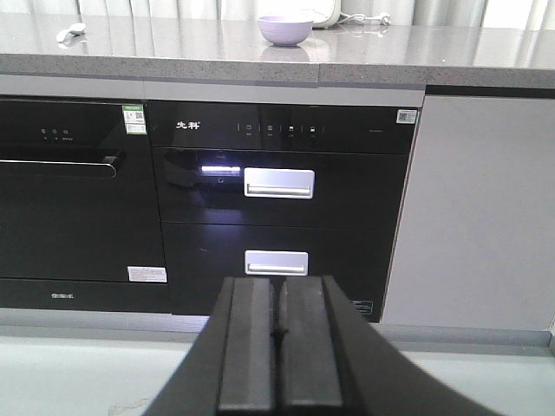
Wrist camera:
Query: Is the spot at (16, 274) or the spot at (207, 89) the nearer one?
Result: The spot at (207, 89)
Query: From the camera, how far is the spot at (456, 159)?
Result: 97.8 cm
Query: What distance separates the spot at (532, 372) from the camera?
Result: 121.2 cm
